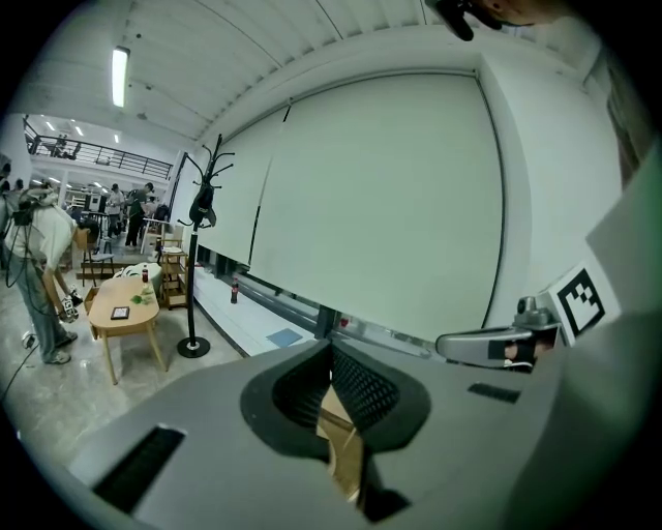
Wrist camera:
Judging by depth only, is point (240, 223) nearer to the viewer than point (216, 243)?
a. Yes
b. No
a.
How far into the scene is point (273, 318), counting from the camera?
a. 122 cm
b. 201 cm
a.
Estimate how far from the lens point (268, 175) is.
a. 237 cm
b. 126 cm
b.
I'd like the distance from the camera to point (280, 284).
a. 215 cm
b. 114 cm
b.
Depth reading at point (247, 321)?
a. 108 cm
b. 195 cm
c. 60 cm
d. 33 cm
a.
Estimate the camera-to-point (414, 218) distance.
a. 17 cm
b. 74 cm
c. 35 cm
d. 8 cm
b.
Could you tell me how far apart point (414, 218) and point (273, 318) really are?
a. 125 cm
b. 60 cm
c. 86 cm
a.
